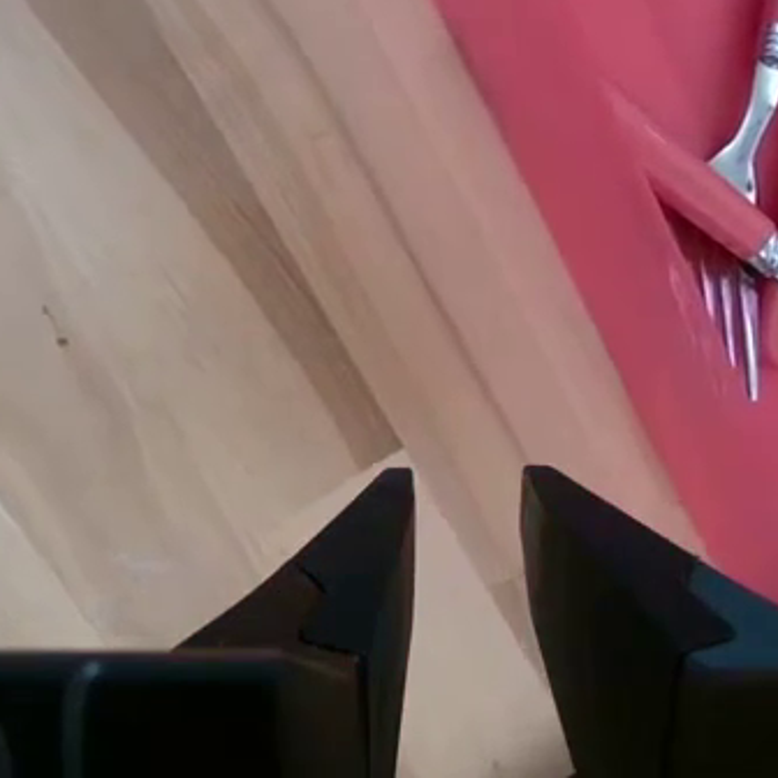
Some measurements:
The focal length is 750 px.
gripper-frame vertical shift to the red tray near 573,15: up 2.9 inches
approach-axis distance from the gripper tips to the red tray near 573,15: 4.7 inches
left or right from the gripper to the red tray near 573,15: right
